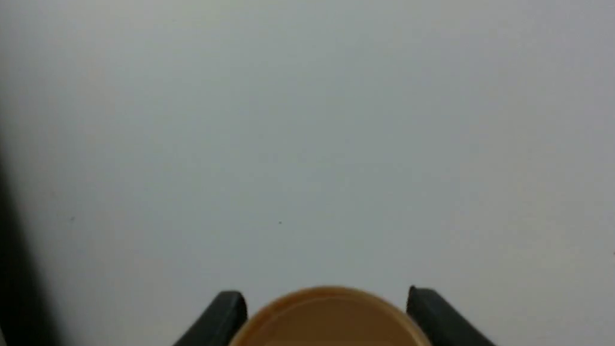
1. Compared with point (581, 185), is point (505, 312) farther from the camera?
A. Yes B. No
A
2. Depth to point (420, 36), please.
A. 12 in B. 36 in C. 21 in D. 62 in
A
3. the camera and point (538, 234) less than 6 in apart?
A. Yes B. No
B
